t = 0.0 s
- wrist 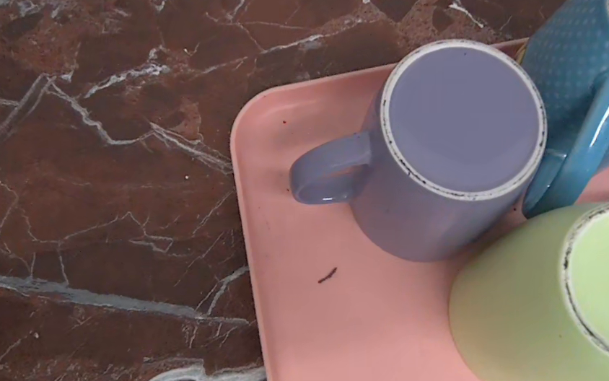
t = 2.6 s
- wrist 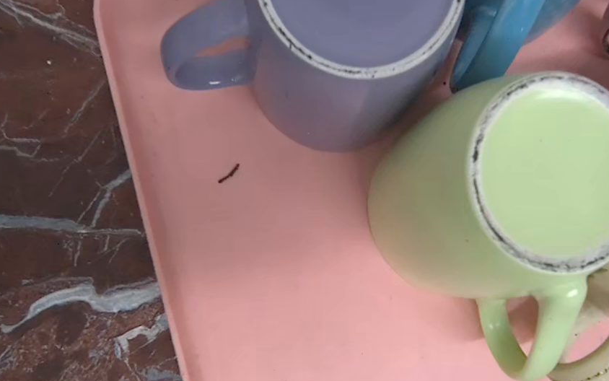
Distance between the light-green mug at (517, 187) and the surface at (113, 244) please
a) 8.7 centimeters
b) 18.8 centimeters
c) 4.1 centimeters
b
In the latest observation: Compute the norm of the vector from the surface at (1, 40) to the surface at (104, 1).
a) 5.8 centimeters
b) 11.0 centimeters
a
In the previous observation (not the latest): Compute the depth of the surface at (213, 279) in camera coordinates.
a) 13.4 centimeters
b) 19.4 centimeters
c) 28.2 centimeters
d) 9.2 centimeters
c
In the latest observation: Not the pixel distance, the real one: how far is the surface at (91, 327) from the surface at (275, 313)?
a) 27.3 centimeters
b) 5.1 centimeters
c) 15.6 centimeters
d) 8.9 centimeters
d
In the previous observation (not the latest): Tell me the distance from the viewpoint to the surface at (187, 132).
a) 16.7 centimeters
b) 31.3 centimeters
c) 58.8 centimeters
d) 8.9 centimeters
b
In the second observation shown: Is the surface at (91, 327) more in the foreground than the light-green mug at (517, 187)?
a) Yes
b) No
b
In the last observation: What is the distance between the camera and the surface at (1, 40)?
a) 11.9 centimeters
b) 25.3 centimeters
b
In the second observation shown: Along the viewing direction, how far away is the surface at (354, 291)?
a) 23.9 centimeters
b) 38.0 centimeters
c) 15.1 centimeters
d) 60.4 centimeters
a
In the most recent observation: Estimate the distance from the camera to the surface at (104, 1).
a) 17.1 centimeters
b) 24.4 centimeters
b
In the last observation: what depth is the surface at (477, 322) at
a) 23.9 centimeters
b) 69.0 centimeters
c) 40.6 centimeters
a
